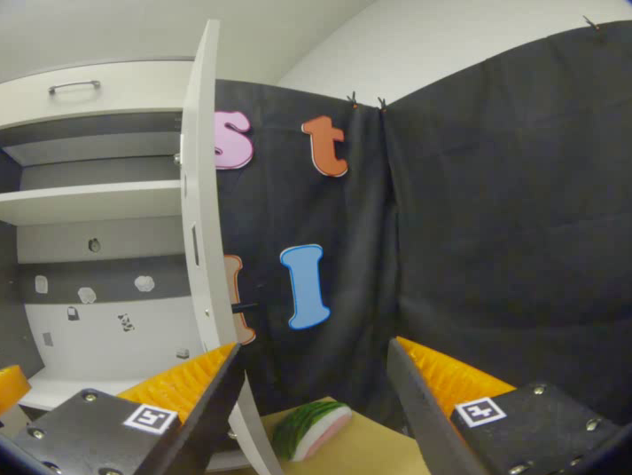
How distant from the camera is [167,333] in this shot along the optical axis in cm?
61.4

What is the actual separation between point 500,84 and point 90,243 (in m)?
1.349

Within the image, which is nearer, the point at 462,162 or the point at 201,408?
the point at 201,408

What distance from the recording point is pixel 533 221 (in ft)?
2.201

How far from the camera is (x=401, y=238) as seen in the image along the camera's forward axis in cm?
108.3

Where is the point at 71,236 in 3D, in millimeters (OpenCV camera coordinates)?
(-599, 6, 508)

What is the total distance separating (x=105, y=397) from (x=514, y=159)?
1.004 metres

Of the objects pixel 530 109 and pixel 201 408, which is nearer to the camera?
pixel 201 408

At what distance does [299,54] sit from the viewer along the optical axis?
195.9cm

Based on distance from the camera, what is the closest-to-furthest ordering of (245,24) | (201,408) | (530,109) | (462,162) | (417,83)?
(201,408), (530,109), (462,162), (417,83), (245,24)

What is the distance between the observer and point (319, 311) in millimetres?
962

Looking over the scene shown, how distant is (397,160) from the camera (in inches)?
43.08

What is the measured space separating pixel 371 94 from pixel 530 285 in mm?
1346

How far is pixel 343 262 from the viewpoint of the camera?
3.333 feet

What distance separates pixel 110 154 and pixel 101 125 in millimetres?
185

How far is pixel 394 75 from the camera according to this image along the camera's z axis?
1258 millimetres

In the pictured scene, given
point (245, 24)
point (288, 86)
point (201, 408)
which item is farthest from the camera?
point (288, 86)

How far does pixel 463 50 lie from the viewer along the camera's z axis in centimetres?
91.1

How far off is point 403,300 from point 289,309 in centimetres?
46.5

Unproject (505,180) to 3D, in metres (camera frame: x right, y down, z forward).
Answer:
(0.599, -0.195, 0.737)

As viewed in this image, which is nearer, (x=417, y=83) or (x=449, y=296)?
(x=449, y=296)

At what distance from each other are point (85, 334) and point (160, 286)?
0.265 metres

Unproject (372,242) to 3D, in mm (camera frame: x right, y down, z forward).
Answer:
(212, 23, 1043)
